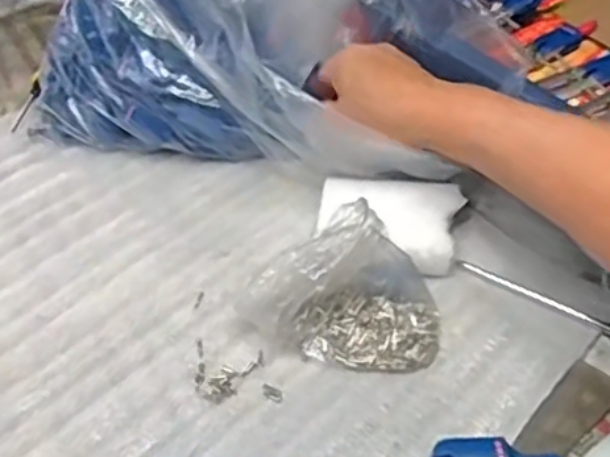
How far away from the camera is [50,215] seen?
47.7 cm

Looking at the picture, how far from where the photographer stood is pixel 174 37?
0.464 meters

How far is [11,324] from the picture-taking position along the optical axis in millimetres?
415

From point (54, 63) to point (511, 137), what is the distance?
32.4 centimetres

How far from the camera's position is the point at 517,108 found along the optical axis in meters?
0.380

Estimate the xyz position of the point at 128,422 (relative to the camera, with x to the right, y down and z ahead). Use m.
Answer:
(-0.091, 0.100, 0.371)

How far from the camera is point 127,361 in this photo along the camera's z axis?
0.397m

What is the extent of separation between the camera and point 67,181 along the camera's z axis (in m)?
0.497

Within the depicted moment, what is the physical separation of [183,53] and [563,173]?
24.7 cm

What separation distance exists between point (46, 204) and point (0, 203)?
0.032 meters

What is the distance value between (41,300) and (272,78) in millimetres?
189

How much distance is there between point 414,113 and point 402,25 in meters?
0.120

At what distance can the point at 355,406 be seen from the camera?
1.233 ft

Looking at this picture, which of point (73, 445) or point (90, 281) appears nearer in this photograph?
point (73, 445)

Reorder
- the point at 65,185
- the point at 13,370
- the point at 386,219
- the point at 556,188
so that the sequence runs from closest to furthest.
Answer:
the point at 556,188 → the point at 13,370 → the point at 386,219 → the point at 65,185

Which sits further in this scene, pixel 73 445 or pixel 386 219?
pixel 386 219

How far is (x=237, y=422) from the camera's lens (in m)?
0.372

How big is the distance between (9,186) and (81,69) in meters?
0.094

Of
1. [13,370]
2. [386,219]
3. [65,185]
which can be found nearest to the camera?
[13,370]

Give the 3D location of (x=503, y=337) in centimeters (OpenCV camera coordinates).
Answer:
(10.8, 5.9, 39.9)

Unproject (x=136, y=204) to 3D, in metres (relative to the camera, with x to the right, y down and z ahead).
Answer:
(-0.112, -0.016, 0.482)

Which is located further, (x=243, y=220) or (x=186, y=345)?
(x=243, y=220)

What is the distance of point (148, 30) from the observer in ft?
1.541
